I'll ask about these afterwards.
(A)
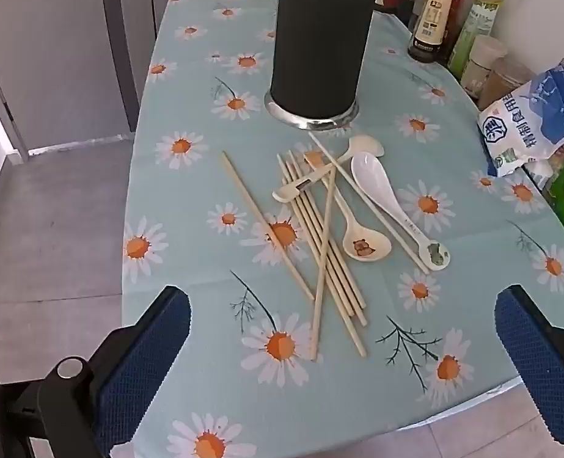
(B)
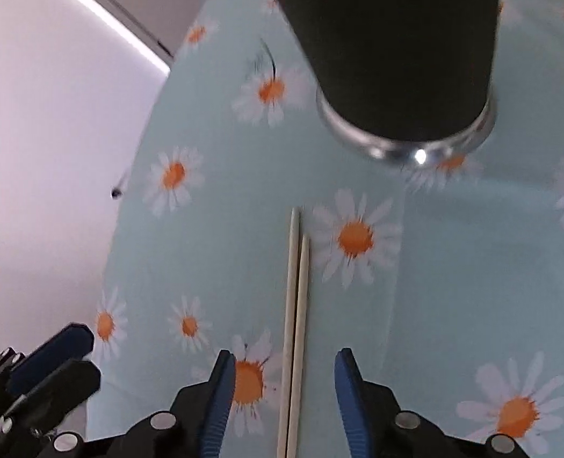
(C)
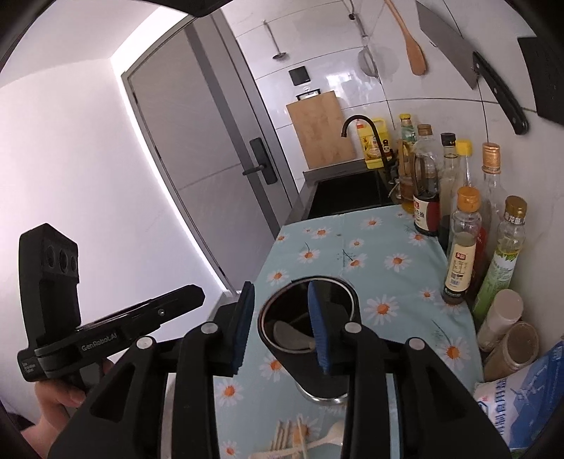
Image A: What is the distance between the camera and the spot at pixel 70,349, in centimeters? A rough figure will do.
113

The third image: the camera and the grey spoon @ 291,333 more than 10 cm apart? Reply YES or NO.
YES.

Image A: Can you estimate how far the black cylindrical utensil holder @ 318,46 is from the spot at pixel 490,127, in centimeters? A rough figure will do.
25

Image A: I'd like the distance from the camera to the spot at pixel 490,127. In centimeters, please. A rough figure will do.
42

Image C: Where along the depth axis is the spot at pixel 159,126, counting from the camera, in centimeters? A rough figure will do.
120

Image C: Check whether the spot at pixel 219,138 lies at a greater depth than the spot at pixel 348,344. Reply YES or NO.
YES.

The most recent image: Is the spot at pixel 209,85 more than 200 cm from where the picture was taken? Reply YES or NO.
NO.

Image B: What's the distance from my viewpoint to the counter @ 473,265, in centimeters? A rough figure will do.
15

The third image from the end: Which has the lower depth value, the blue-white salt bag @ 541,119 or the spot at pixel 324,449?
spot at pixel 324,449

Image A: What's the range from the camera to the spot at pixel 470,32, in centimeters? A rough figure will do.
47

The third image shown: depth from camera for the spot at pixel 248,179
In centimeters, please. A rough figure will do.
129

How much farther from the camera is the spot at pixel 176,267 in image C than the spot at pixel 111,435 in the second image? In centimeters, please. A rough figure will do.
131

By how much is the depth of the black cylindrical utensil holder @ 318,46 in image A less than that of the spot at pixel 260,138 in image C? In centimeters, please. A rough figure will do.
76

